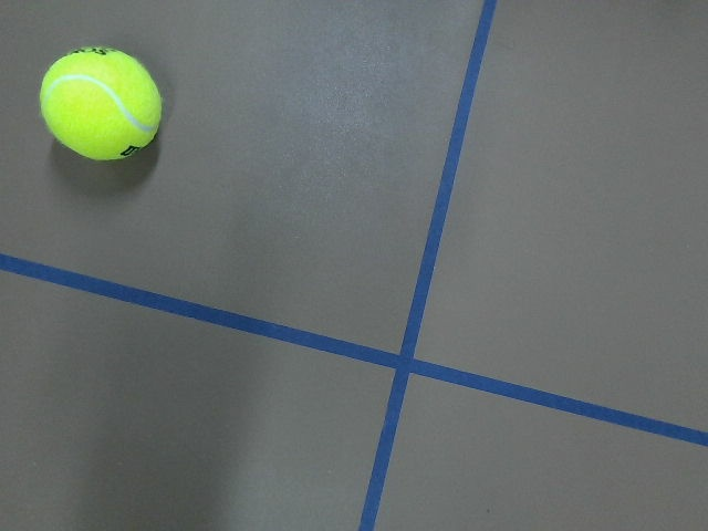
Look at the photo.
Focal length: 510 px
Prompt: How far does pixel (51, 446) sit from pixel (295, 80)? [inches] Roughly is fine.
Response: roughly 12 inches

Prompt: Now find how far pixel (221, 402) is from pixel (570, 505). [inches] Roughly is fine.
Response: roughly 10 inches

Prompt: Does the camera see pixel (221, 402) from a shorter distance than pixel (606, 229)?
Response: yes

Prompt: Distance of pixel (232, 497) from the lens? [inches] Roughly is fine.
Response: roughly 13 inches

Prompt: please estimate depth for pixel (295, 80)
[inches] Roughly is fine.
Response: roughly 15 inches

